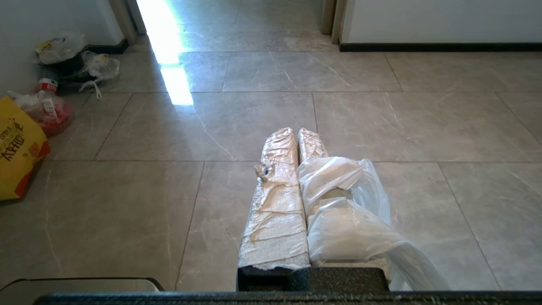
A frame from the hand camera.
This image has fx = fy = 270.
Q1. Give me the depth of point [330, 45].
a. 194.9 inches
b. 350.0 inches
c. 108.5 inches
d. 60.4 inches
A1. d

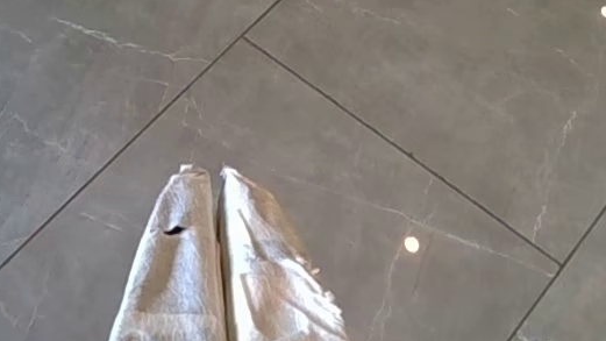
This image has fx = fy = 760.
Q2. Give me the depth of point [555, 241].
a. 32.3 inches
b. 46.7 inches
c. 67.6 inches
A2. a

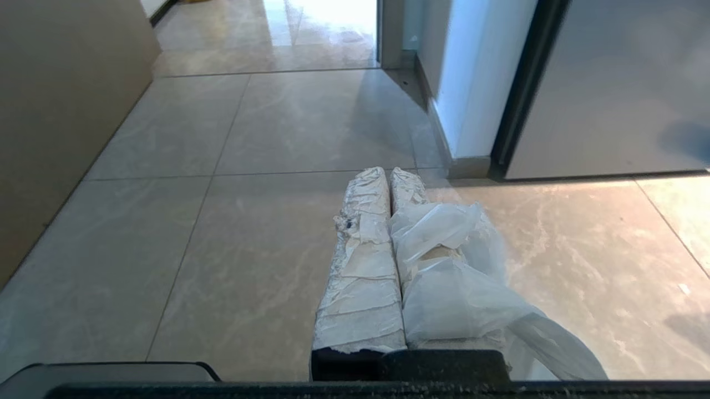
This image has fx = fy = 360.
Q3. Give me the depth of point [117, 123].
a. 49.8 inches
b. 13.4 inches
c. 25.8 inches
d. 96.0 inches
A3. a

